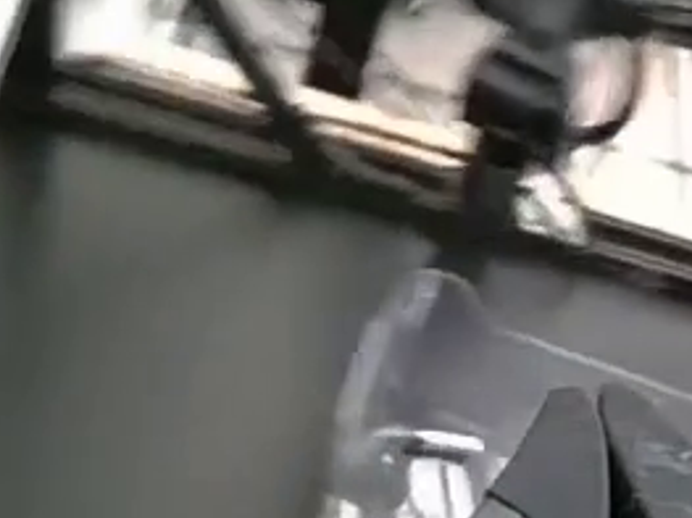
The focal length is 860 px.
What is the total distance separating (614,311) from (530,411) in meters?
0.159

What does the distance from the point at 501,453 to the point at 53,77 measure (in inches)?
18.13

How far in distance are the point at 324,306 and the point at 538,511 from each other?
0.515 m

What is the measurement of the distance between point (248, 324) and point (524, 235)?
0.897 feet

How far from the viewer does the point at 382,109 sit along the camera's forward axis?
2.726 feet

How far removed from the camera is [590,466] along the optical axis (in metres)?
0.078

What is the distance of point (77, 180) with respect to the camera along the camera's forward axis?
2.103 ft

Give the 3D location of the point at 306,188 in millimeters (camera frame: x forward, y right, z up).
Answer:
(701, -28, 57)

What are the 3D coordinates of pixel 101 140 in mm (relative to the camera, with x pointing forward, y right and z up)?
(690, -182, 90)

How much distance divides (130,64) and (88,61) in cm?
3.4

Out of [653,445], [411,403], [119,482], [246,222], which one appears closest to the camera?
[653,445]

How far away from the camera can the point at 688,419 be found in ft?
1.852

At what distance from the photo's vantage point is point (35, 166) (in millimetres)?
643

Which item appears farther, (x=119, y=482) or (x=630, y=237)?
(x=630, y=237)

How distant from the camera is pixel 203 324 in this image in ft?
1.786

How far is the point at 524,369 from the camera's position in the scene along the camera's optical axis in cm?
57.1

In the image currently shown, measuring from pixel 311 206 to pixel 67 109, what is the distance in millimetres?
208

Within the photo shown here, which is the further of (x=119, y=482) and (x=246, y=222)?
(x=246, y=222)

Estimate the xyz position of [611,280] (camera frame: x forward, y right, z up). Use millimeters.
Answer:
(689, 226, -18)

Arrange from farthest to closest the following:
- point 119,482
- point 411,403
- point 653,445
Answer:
point 411,403 → point 119,482 → point 653,445

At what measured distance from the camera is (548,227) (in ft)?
2.286

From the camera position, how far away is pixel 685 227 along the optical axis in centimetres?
75.8

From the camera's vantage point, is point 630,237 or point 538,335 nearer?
point 538,335
